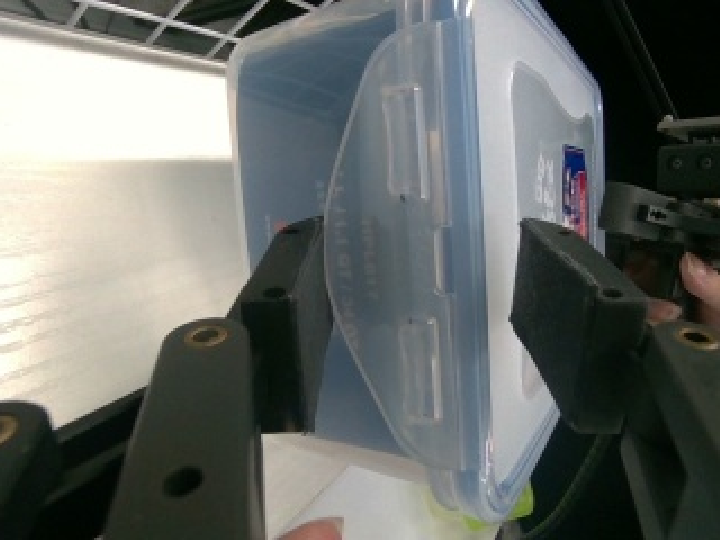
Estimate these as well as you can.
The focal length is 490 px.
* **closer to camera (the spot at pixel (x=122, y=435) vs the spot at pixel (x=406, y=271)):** The spot at pixel (x=122, y=435).
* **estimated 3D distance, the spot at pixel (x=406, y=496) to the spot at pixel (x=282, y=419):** 44cm.
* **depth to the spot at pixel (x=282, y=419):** 9cm.
